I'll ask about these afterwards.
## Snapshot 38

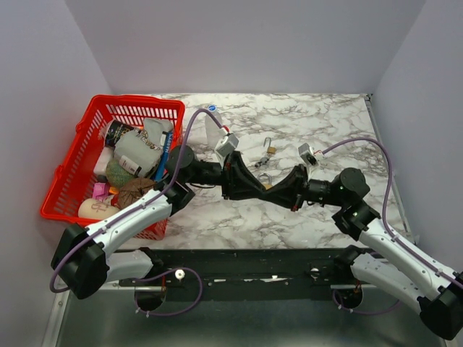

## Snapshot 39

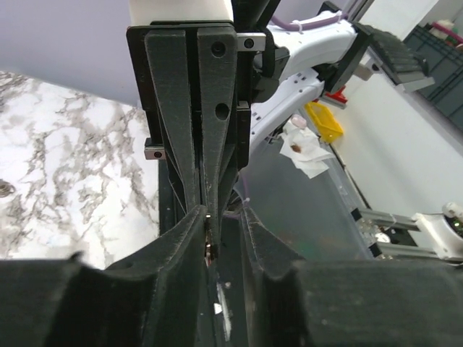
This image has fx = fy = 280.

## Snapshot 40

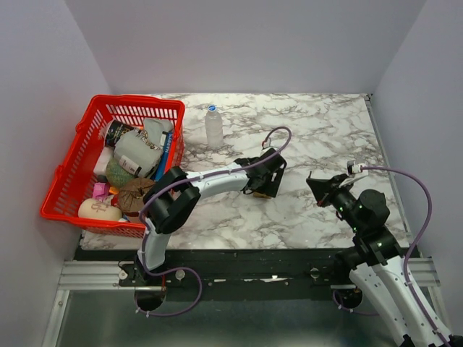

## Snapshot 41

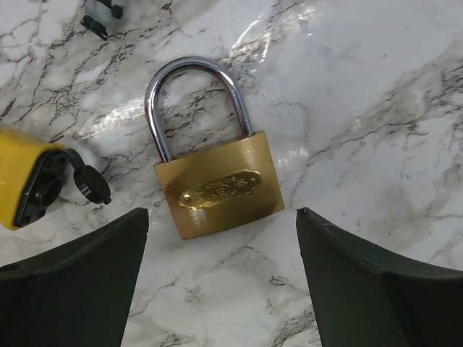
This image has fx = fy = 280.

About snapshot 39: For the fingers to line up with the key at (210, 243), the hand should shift 6 mm left.
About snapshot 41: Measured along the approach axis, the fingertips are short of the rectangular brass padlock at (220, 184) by 19 mm.
